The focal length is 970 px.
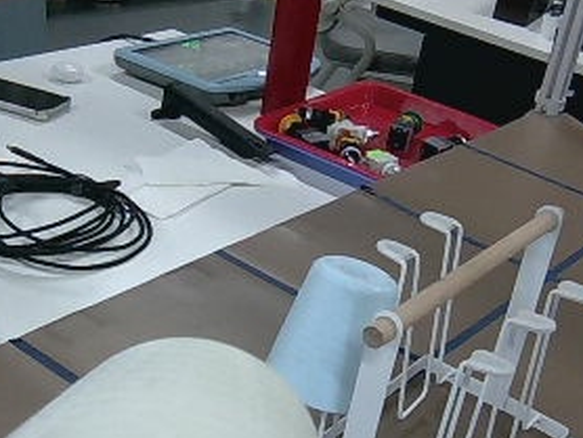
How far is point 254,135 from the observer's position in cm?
131.8

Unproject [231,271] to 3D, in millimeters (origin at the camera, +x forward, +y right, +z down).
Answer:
(901, -56, 49)

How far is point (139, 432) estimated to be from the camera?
152mm

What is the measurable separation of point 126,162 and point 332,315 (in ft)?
2.332

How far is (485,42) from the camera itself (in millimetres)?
2131

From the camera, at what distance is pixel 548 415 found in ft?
2.538

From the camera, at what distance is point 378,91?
61.68 inches

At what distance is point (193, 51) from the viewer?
5.190 ft

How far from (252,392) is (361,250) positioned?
31.11 inches

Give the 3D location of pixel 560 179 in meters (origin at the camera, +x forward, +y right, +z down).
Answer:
(1.226, 0.337, -0.049)

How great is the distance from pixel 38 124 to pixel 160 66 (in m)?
0.253

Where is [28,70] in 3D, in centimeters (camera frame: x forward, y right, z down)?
(148.2, -39.7, -22.4)

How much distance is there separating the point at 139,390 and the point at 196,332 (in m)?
0.633

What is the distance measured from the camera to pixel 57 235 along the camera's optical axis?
105.0cm

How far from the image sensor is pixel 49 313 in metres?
0.928

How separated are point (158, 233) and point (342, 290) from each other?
543 mm

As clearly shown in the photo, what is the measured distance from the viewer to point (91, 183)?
114.7 cm

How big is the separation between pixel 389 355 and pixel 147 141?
84.0 cm
